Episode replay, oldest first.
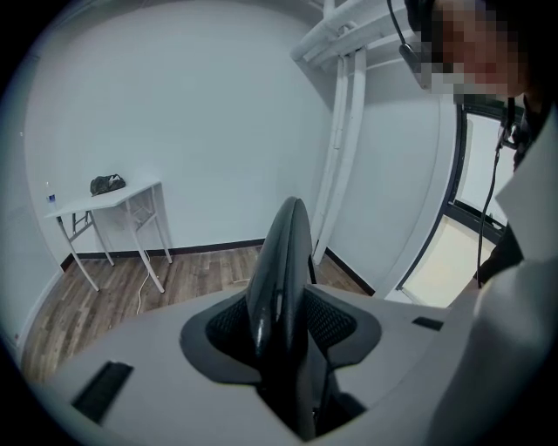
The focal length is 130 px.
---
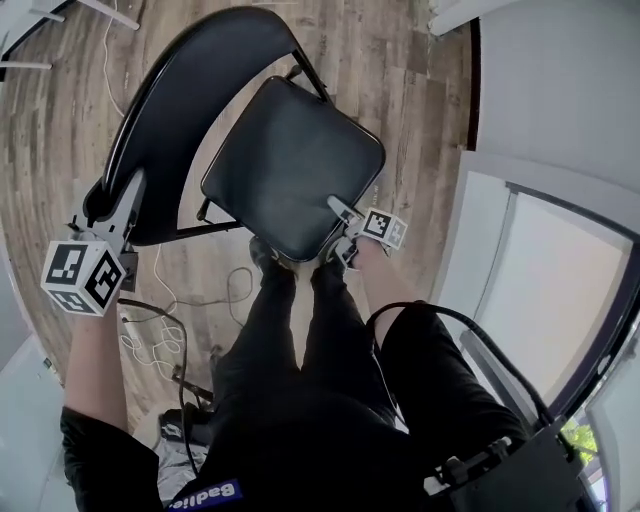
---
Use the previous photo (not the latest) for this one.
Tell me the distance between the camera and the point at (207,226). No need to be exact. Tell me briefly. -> Depth: 120 centimetres.
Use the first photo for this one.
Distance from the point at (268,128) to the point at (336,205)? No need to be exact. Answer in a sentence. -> I get 89 centimetres.
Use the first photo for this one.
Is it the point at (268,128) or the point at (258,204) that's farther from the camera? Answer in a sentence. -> The point at (258,204) is further away.
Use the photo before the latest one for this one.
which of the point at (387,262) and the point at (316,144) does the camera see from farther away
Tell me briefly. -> Looks like the point at (316,144).
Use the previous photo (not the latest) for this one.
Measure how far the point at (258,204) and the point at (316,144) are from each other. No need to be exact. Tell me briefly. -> About 87 centimetres, straight-line.
